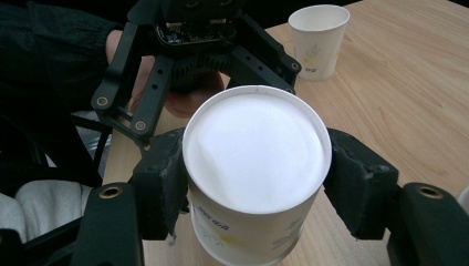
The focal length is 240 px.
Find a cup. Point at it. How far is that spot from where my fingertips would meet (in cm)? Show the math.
Where the fingertips would meet: at (252, 151), depth: about 11.2 cm
Cup: at (318, 21), depth: about 33.3 cm
Forward = object depth - fingertip depth = 33.3 - 11.2 = 22.1 cm
Right of the fingertips: about 10.9 cm
Down from the fingertips: about -16.4 cm
Straight-line distance = sqrt(forward^2 + right^2 + down^2) = sqrt(22.1^2 + 10.9^2 + (-16.4)^2) = 29.6 cm
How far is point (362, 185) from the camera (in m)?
0.07
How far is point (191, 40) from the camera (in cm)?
13.9
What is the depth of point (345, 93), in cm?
31.5
